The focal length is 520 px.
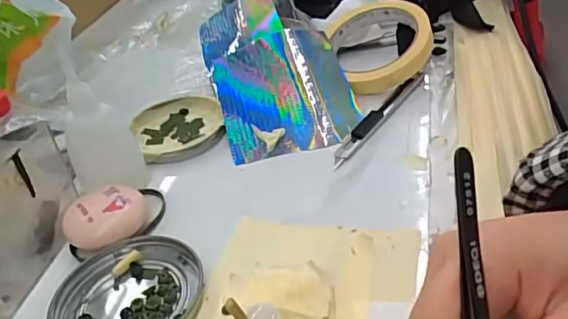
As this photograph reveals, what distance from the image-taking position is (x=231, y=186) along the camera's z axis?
0.360 m

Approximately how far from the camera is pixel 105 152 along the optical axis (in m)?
0.344

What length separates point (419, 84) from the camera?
422mm

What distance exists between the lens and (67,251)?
318 mm

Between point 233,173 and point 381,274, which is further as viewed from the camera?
point 233,173

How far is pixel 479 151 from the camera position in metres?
0.338

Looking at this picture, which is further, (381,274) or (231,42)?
(231,42)

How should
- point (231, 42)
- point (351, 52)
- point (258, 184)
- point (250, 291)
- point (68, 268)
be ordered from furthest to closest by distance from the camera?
point (351, 52) → point (231, 42) → point (258, 184) → point (68, 268) → point (250, 291)

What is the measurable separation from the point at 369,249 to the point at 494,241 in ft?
0.389

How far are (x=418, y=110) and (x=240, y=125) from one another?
5.43 inches

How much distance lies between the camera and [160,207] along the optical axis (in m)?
0.343

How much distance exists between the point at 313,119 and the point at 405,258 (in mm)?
141

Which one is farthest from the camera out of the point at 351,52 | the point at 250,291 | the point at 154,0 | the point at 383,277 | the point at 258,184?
the point at 154,0

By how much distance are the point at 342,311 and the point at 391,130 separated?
15.9 centimetres

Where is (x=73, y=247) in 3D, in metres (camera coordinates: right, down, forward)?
(-0.125, 0.052, 0.318)

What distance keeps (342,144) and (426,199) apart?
0.254 ft

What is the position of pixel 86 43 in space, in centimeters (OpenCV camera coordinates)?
(-23.0, -13.6, 61.5)

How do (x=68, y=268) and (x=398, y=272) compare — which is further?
(x=68, y=268)

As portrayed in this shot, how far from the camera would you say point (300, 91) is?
408 mm

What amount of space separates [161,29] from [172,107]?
0.166 meters

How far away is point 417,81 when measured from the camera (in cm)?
42.3

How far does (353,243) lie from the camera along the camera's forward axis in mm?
296

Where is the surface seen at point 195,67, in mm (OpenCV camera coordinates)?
(-86, -89, 508)
